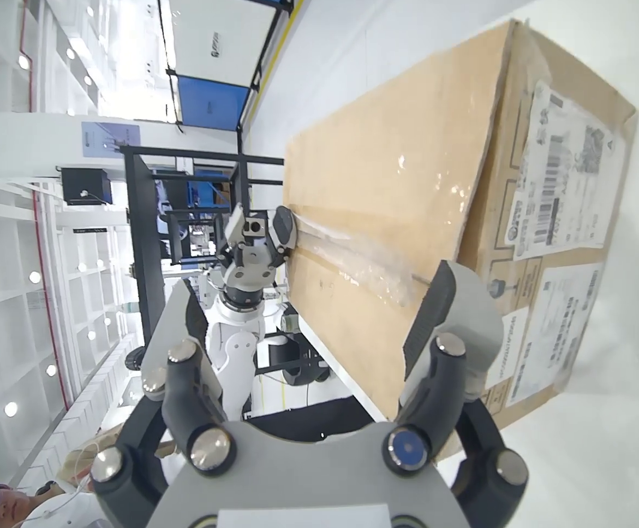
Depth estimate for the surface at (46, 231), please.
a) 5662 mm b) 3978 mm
b
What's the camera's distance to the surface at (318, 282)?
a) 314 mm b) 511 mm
a
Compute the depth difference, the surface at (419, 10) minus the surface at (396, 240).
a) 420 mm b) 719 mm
b
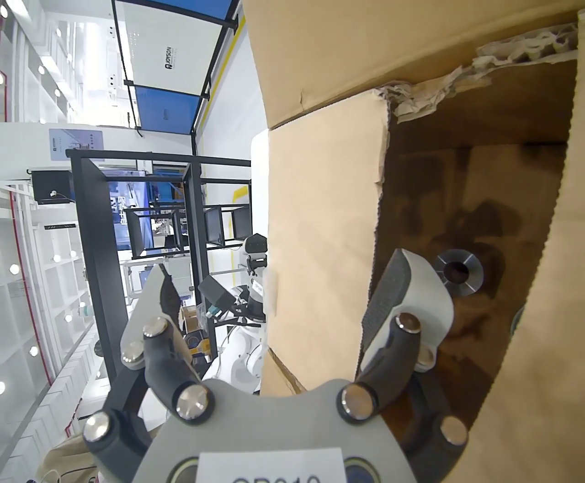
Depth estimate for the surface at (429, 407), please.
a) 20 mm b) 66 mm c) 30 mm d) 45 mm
b
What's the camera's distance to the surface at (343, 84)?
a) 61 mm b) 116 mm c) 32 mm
b
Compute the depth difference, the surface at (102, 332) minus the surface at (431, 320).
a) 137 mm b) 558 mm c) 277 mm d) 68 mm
b
